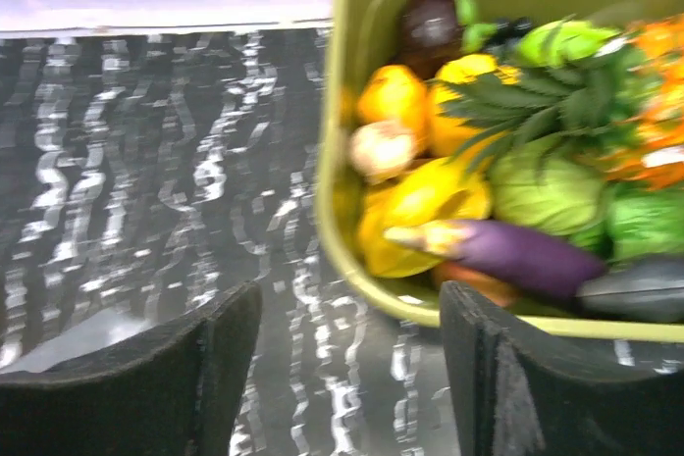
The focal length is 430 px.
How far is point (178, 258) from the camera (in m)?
0.432
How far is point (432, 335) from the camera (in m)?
0.386
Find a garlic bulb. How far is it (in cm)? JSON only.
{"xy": [385, 146], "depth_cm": 27.5}
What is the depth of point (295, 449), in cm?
37.6
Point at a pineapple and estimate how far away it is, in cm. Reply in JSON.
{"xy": [661, 110], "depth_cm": 23.3}
